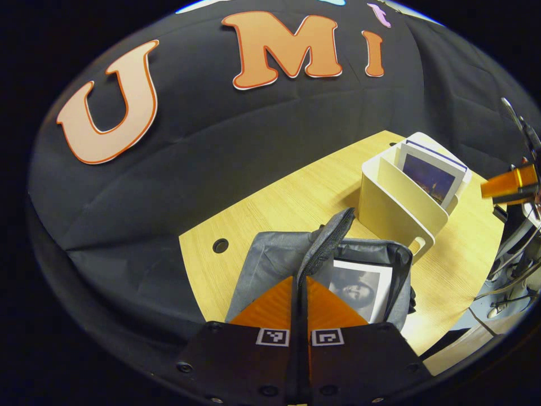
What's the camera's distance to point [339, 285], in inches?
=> 12.8 inches
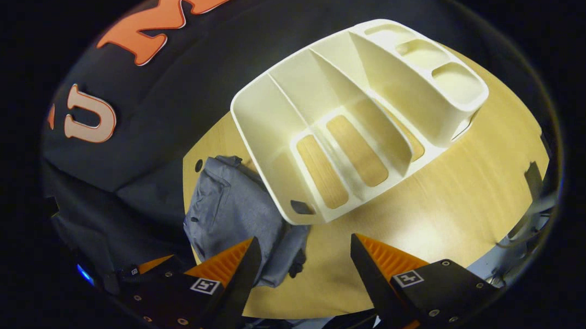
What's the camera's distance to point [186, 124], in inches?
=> 21.5 inches
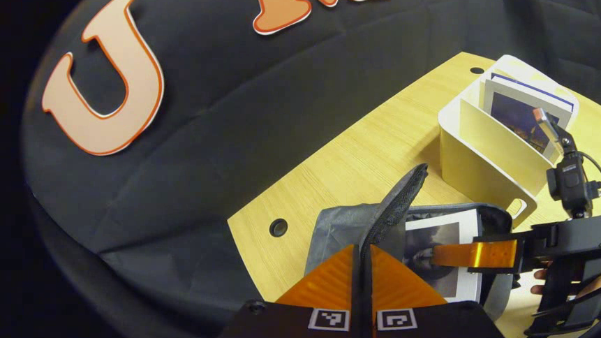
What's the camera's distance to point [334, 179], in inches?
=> 22.7 inches
